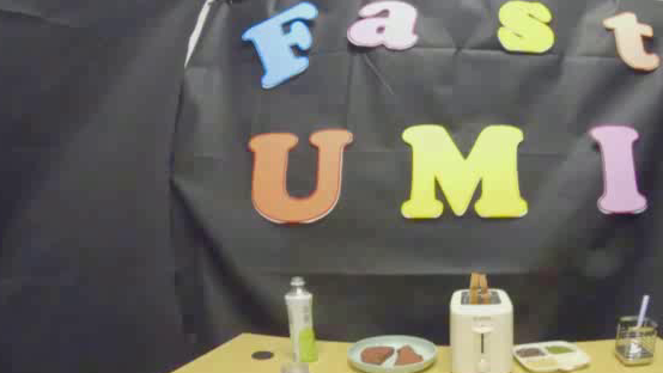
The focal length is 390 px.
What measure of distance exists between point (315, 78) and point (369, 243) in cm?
62.5

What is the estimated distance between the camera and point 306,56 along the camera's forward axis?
1.237m

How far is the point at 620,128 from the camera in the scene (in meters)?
0.893

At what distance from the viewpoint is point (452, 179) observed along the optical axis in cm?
101.6

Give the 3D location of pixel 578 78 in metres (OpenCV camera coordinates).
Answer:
(0.714, -0.422, 0.970)

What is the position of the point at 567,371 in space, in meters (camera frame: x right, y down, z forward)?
(0.445, 0.415, 0.567)

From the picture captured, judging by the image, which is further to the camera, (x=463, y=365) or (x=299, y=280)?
(x=299, y=280)

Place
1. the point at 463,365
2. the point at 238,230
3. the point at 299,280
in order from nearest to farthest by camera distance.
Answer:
the point at 463,365
the point at 299,280
the point at 238,230

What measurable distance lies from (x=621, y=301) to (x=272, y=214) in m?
1.050

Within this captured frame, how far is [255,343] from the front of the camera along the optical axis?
93.4 cm

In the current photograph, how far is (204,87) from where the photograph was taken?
4.150 ft

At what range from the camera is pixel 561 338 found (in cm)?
82.4

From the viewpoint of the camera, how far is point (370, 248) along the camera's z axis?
3.370 feet

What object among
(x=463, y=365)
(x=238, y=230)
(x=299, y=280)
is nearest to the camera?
(x=463, y=365)

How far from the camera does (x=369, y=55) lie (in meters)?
1.181

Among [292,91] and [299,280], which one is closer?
[299,280]

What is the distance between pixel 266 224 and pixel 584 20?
128.8 centimetres

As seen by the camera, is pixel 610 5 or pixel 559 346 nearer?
pixel 559 346

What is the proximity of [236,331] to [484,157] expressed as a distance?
93.6 cm

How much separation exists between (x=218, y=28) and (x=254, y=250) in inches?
38.68

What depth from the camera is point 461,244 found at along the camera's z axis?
0.963 meters

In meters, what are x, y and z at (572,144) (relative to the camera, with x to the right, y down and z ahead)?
(0.665, -0.164, 0.938)

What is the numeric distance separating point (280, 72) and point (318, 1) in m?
0.365
